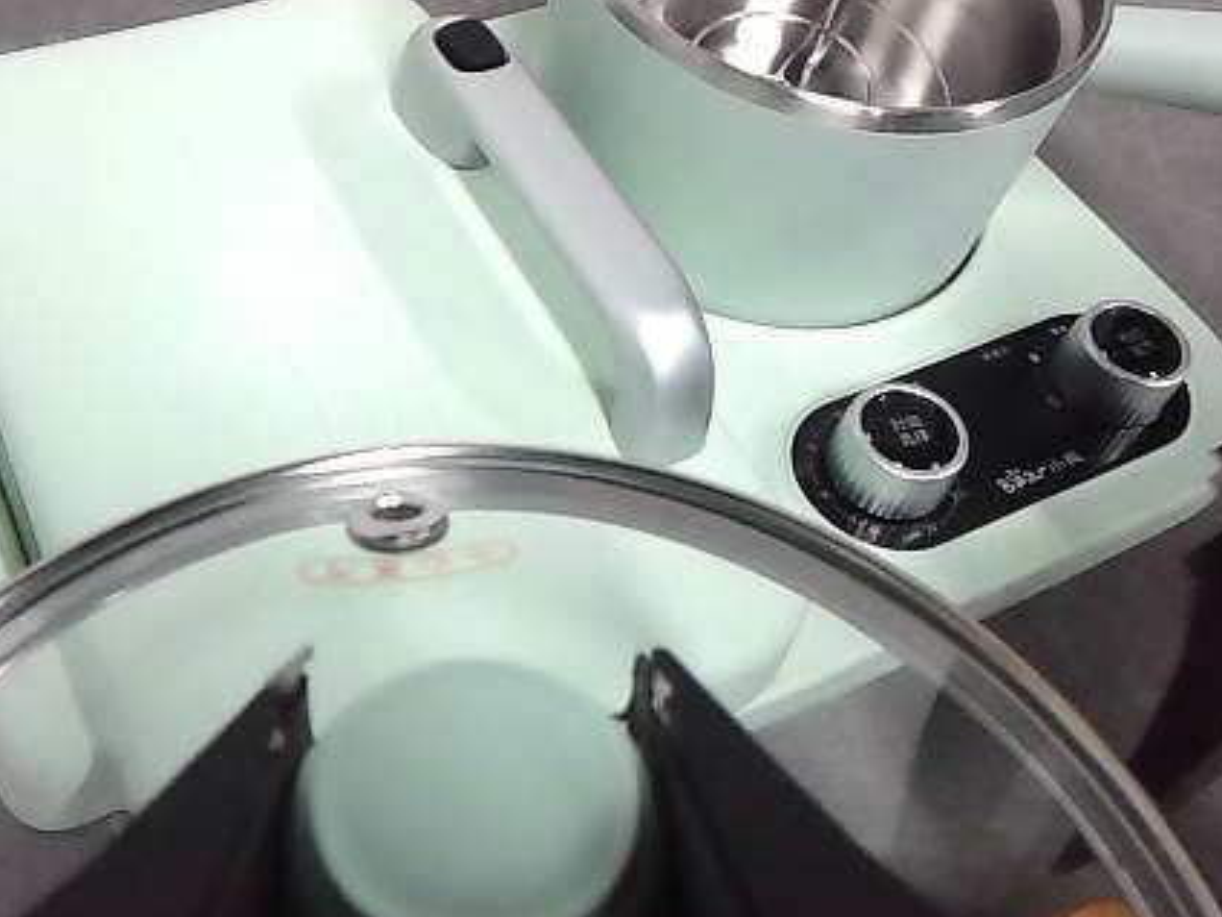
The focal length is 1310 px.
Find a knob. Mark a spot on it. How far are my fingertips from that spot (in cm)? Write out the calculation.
Where the fingertips would meet: pixel (474, 655), depth ≈ 13.3 cm
Knob: pixel (897, 448), depth ≈ 35.1 cm
Ahead = object depth - fingertip depth = 35.1 - 13.3 = 21.8 cm
Right of the fingertips ≈ 11.3 cm
Down from the fingertips ≈ -1.2 cm
Straight-line distance = √(ahead² + right² + down²) = √(21.8² + 11.3² + (-1.2)²) = 24.6 cm
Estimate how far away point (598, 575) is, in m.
0.191
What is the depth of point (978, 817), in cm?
16.7
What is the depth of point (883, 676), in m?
0.177
